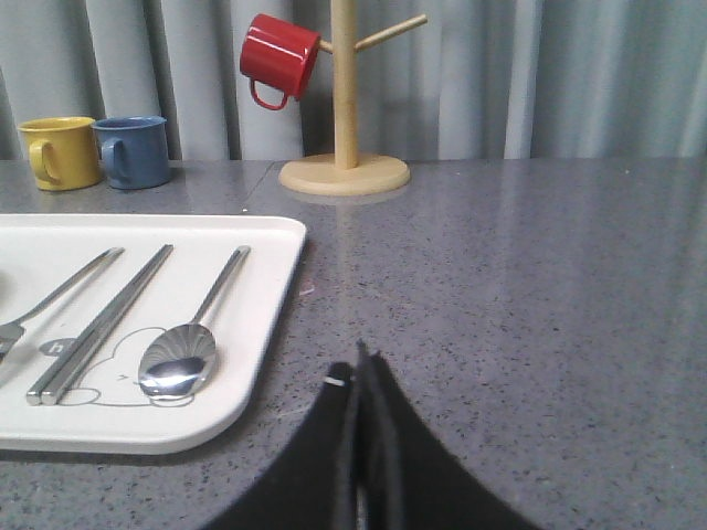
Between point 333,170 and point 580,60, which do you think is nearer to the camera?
point 333,170

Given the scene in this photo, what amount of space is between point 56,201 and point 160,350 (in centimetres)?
35.3

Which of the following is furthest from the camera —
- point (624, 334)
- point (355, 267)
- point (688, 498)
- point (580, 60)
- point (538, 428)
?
point (580, 60)

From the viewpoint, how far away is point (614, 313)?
0.33m

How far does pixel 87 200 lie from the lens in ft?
1.83

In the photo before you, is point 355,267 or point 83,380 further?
point 355,267

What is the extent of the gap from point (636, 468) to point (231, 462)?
163 millimetres

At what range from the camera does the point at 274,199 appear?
1.836 feet

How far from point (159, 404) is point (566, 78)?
606mm

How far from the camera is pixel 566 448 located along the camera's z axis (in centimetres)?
22.8

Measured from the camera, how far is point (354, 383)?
0.10 meters

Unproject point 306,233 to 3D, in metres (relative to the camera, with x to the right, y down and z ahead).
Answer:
(-0.035, -0.015, 0.431)

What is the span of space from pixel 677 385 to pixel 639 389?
20 mm

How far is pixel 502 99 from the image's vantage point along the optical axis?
26.48 inches

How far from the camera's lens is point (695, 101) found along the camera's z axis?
0.66m

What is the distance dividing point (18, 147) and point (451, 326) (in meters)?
0.67

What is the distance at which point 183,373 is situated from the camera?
0.889ft

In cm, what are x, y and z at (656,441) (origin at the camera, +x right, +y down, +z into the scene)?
(12.9, 8.0, 23.2)

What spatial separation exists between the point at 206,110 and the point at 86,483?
0.55 meters

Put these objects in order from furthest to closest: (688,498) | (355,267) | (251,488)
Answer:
1. (355,267)
2. (688,498)
3. (251,488)

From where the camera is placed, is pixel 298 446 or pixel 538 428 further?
pixel 538 428

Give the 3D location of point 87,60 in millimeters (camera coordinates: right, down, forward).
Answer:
(-330, -242, 691)

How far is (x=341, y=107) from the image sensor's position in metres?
0.59
